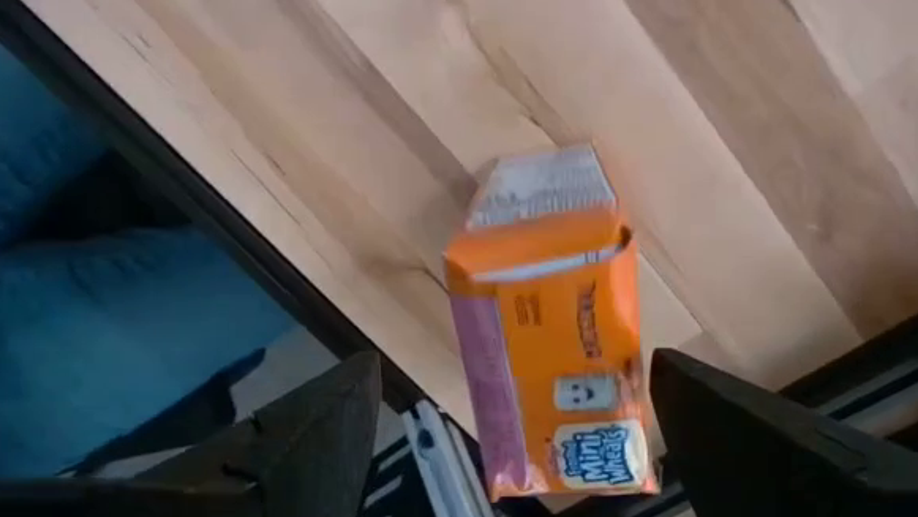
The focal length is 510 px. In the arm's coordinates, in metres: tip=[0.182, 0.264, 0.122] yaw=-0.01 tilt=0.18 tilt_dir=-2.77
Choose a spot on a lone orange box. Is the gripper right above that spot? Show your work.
Lone orange box: pixel (555, 366)
Going straight down, the gripper lands at: (524, 355)
Offset right in the image ≈ 0.007 m
Offset up in the image ≈ -0.002 m
Image right, in the arm's axes = (cos(yaw), sin(yaw)) = (cos(-0.01), sin(-0.01)) = (1.000, -0.010)
Image up, in the arm's axes = (-sin(yaw), cos(yaw)) = (0.010, 1.000)
Move = offset right × image right + offset up × image up = 0.007 × (1.000, -0.010) + (-0.002) × (0.010, 1.000) = (0.007, -0.002) m
Goal = tip + move = (0.182, 0.264) + (0.007, -0.002) = (0.189, 0.262) m
Distance to move = √(0.007² + (-0.002)²) = 0.007 m
Lined up (within 0.02 m)? 0.007 < 0.02, so yes
